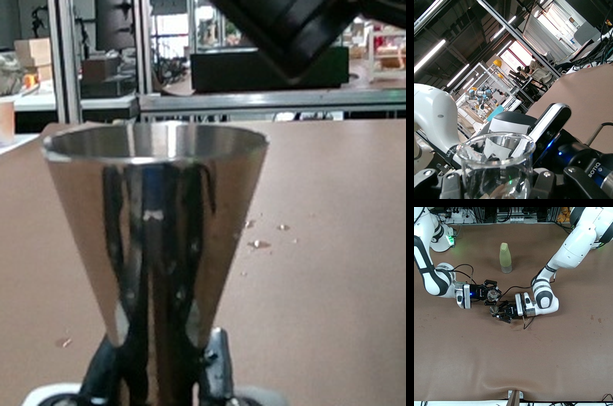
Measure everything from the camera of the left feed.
How far are the spot at pixel x=264, y=343 and the steel cup near x=154, y=221 from each other?
Answer: 27.9 cm
If you measured straight from the spot at pixel x=70, y=238 to the spot at pixel x=24, y=146 with a ruler, what would you get?
Answer: 55.0 cm
Distance of the spot at pixel x=320, y=397 relative to the spot at pixel x=213, y=285?
Answer: 22.1 cm
What's the depth to the steel cup near x=154, y=221?
Answer: 10.8 cm
Depth reading at the spot at pixel x=264, y=343?
Answer: 37.2 cm
What distance is the spot at pixel x=104, y=297 from the camera at?
Answer: 12.1 cm
